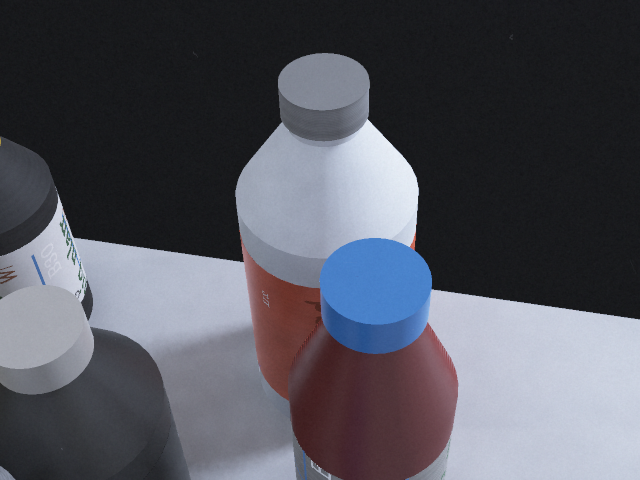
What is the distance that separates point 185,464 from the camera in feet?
1.09

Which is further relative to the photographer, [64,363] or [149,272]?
[149,272]

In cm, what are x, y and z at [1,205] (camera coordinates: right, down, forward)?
(-12.8, -1.4, 36.3)

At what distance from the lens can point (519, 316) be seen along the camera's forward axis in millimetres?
433

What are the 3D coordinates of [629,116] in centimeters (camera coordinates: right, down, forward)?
(26.5, -10.6, 77.2)

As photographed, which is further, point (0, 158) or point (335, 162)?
point (0, 158)

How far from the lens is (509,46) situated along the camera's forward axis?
0.75 metres

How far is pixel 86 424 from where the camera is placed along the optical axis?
26.8 centimetres

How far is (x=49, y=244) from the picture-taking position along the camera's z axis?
388mm

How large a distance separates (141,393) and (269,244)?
0.07 metres

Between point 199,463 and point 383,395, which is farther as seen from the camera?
point 199,463

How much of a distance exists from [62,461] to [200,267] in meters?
0.20

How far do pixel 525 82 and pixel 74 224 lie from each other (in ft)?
1.80

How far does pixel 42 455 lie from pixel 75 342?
0.04 m

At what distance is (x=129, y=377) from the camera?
0.28 m

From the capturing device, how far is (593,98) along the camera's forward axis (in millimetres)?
766

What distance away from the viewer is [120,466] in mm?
276
